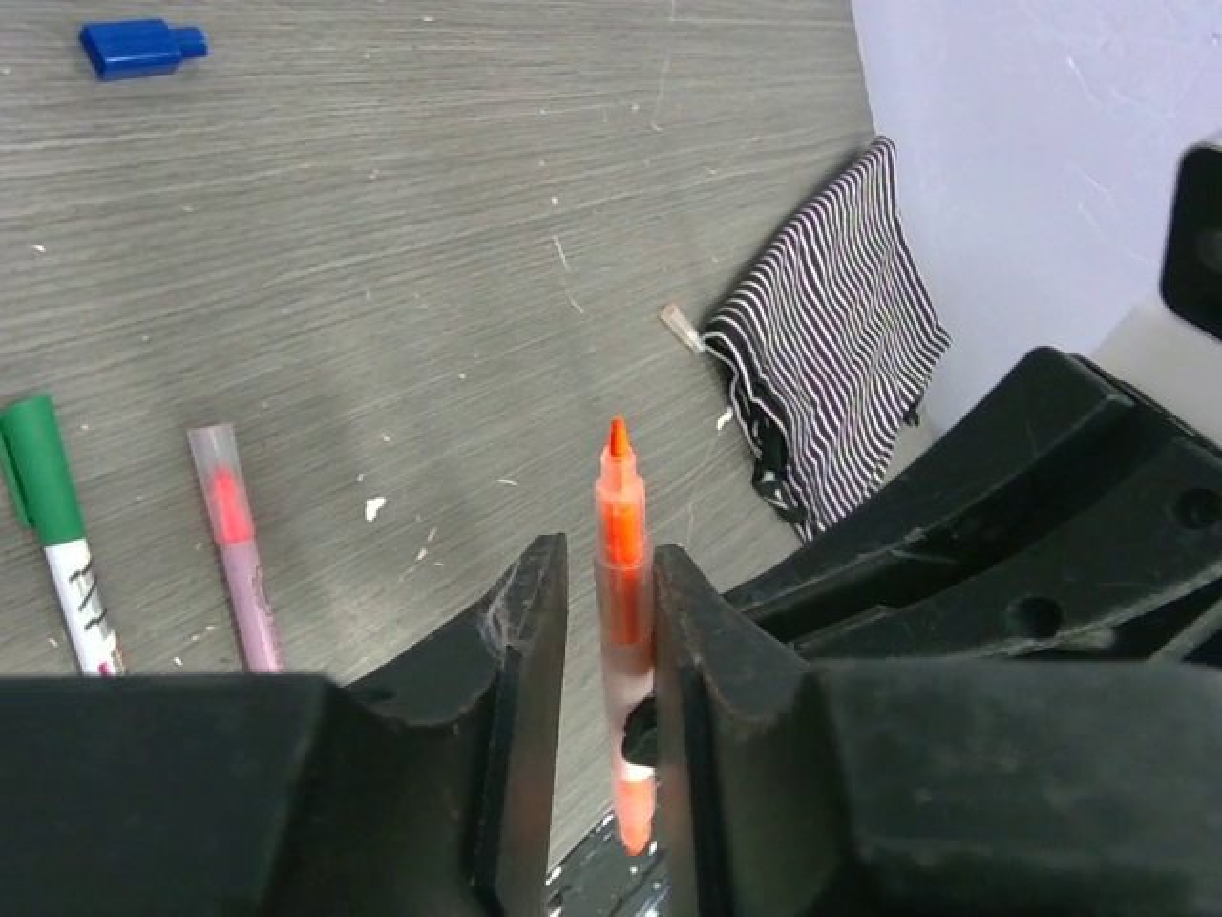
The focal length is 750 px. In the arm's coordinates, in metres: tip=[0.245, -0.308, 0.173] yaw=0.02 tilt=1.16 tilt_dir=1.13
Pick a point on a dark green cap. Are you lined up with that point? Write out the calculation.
Dark green cap: pixel (31, 447)
Spot straight below the gripper: (276, 533)
Error right in the image ≈ -0.073 m
Error up in the image ≈ 0.023 m
Image right, in the arm's axes = (cos(yaw), sin(yaw)) = (cos(0.02), sin(0.02)) = (1.000, 0.020)
Image up, in the arm's axes = (-sin(yaw), cos(yaw)) = (-0.020, 1.000)
Move = error right * image right + error up * image up = -0.073 * (1.000, 0.020) + 0.023 * (-0.020, 1.000) = (-0.073, 0.022) m
New position = tip + move = (0.245, -0.308) + (-0.073, 0.022) = (0.172, -0.286) m
Length of the move = sqrt((-0.073)^2 + 0.022^2) = 0.076 m
Lined up (within 0.02 m)? 0.076 >= 0.02, so no
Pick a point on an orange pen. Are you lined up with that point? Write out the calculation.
Orange pen: pixel (625, 558)
Spot straight below the gripper: (276, 533)
Error right in the image ≈ -0.014 m (measured in the arm's xy plane; from this camera angle, the point appears right of the landing spot)
Error up in the image ≈ -0.001 m
Image right, in the arm's axes = (cos(yaw), sin(yaw)) = (cos(0.02), sin(0.02)) = (1.000, 0.020)
Image up, in the arm's axes = (-sin(yaw), cos(yaw)) = (-0.020, 1.000)
Move = error right * image right + error up * image up = -0.014 * (1.000, 0.020) + (-0.001) * (-0.020, 1.000) = (-0.014, -0.001) m
New position = tip + move = (0.245, -0.308) + (-0.014, -0.001) = (0.231, -0.309) m
Length of the move = sqrt((-0.014)^2 + (-0.001)^2) = 0.014 m
Lined up (within 0.02 m)? 0.014 < 0.02, so yes
